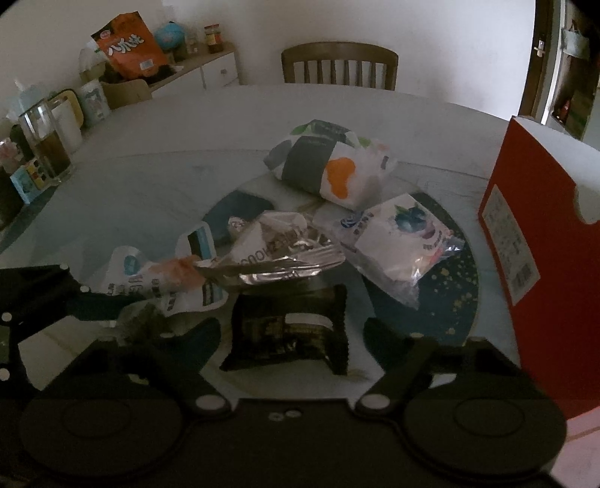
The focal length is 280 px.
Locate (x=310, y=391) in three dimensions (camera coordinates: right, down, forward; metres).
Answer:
(0.006, 0.072, 0.144)

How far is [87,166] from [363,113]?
447 mm

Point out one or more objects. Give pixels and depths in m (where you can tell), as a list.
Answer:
- blueberry packet (405, 240): 0.152 m
- glass jug (45, 150)
- black snack packet (289, 330): 0.133 m
- open red shoe box (525, 240): 0.141 m
- grey band (323, 165)
- round table (150, 150): 0.339 m

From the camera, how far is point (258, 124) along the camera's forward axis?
355 millimetres

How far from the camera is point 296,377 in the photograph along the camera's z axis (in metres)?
0.15

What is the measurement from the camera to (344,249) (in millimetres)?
162

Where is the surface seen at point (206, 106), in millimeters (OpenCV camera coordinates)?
(-164, -270, 420)

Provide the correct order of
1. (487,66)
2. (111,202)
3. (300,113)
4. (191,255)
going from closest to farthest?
(191,255) < (111,202) < (300,113) < (487,66)

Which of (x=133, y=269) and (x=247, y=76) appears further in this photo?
(x=247, y=76)

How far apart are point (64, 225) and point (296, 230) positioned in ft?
1.00

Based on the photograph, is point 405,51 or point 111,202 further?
point 405,51

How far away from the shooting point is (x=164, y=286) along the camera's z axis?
0.553 ft

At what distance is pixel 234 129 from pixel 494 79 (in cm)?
97.2

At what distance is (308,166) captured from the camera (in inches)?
8.51

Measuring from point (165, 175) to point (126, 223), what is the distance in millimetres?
80

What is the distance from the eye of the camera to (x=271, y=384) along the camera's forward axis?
148 millimetres

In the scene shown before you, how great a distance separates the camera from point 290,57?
75.4 cm

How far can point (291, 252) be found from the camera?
157 mm
